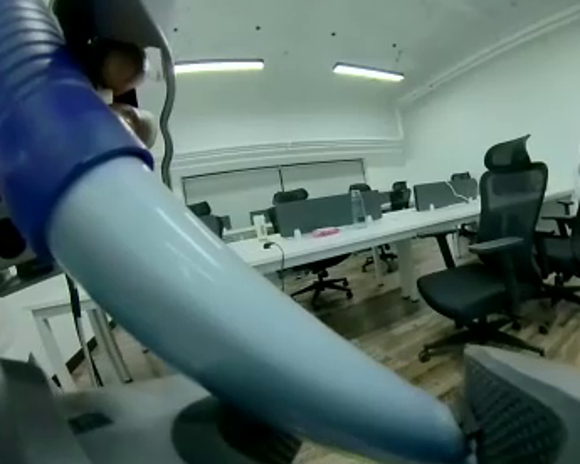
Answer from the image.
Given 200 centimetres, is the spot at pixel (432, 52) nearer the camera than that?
no
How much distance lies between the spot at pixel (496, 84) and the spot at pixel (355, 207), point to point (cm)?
330 centimetres
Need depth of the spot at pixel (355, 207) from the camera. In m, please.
1.71 metres
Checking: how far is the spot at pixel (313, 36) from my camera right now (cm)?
333 centimetres
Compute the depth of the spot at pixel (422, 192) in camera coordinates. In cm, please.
205 centimetres
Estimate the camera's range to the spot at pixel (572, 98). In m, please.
1.58 metres
